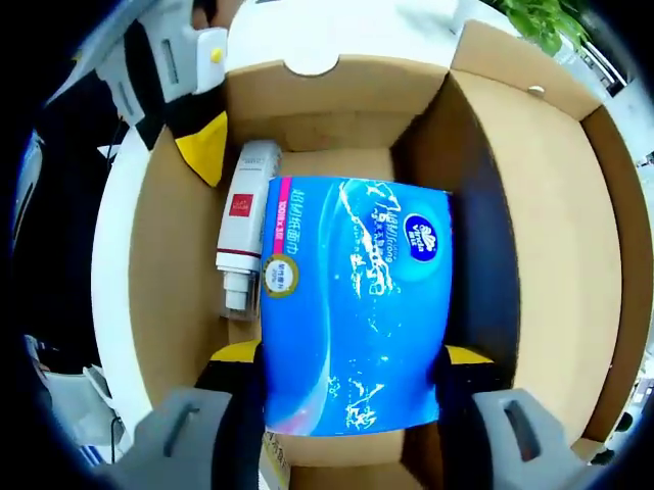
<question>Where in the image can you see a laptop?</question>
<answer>There isn't a laptop in this view.</answer>
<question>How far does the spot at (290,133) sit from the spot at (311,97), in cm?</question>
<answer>3.8 cm.</answer>
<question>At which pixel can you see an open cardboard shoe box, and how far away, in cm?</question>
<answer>(169,296), 8.3 cm</answer>
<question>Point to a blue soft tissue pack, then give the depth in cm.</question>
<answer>(353,296), 9.0 cm</answer>
